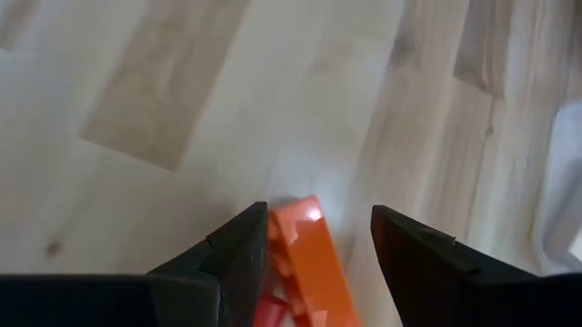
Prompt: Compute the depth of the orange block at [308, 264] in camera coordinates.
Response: It's roughly 11.9 cm from the lens.

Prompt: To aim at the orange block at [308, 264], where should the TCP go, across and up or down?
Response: Go 0.5 cm left and 2.4 cm down.

